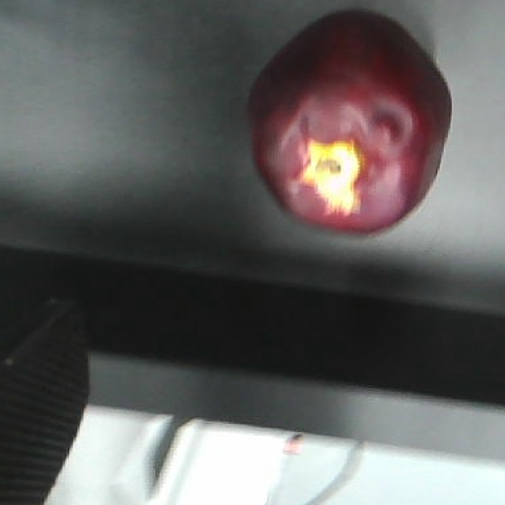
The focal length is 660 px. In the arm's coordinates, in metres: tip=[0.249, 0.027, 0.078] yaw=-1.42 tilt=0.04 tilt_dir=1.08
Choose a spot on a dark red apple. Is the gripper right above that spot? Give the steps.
Dark red apple: pixel (350, 106)
Spot straight below the gripper: (332, 173)
Gap right in the picture ≈ 0.004 m
Gap up in the picture ≈ 0.022 m
Picture right, in the arm's axes = (cos(yaw), sin(yaw)) = (cos(-1.42), sin(-1.42)) = (0.150, -0.989)
Picture up, in the arm's axes = (-sin(yaw), cos(yaw)) = (0.989, 0.150)
Move = gap right * picture right + gap up * picture up = 0.004 * (0.150, -0.989) + 0.022 * (0.989, 0.150) = (0.022, -0.001) m
Goal = tip + move = (0.249, 0.027) + (0.022, -0.001) = (0.271, 0.026) m
Length of the move = sqrt(0.022^2 + (-0.001)^2) = 0.022 m
Lined up (within 0.02 m)? 0.022 >= 0.02, so no
